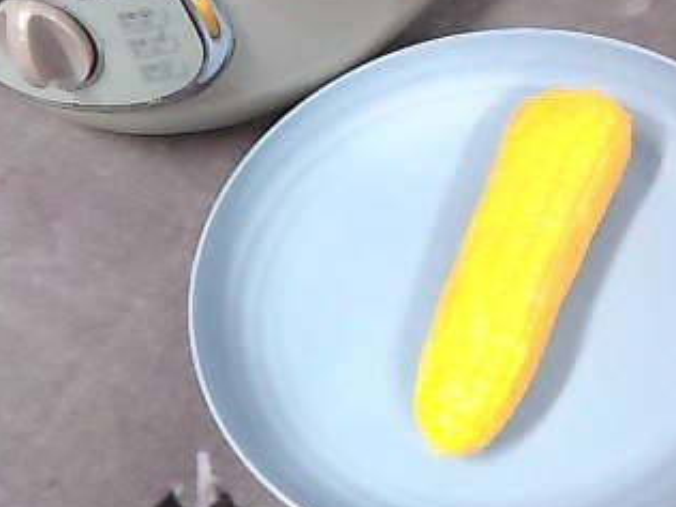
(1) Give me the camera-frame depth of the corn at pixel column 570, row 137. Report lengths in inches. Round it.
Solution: About 12in.
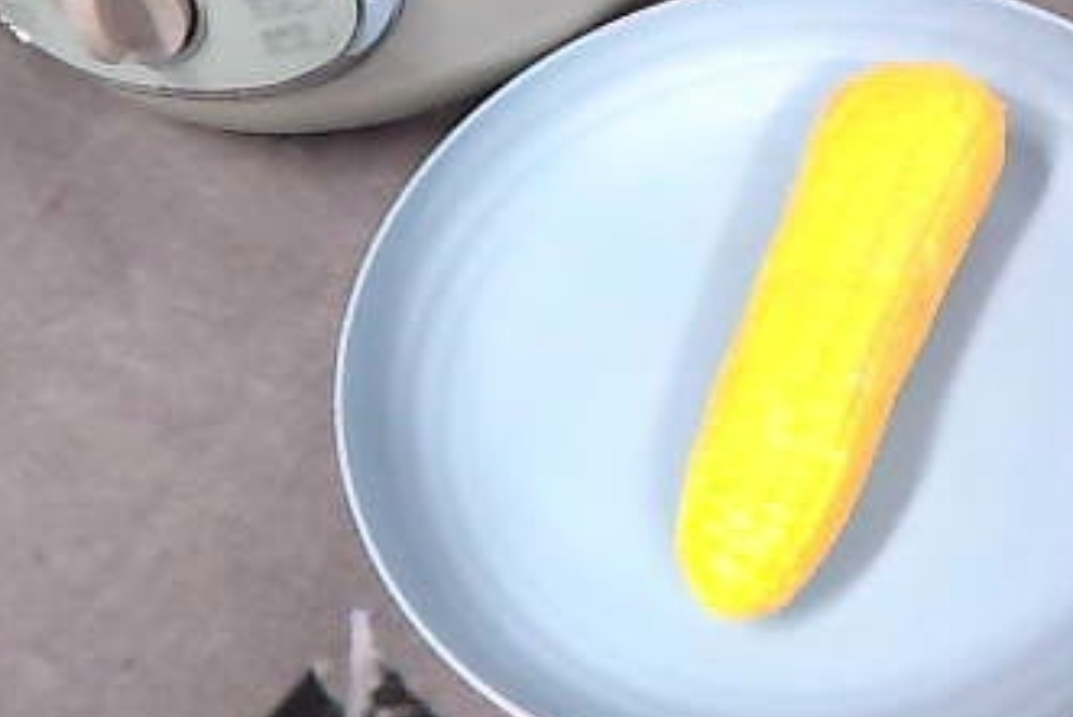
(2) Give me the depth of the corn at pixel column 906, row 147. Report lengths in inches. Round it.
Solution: About 12in.
